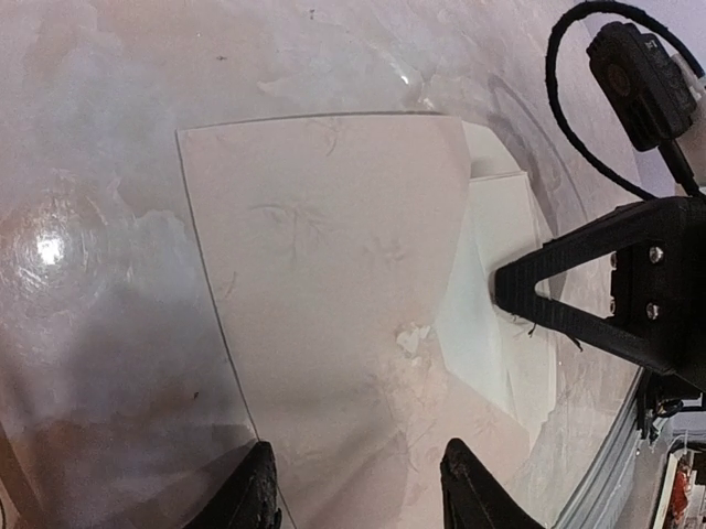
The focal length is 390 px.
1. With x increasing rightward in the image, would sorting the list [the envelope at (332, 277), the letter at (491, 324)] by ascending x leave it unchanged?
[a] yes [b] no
[a]
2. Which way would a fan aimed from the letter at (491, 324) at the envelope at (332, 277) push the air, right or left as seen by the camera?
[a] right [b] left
[b]
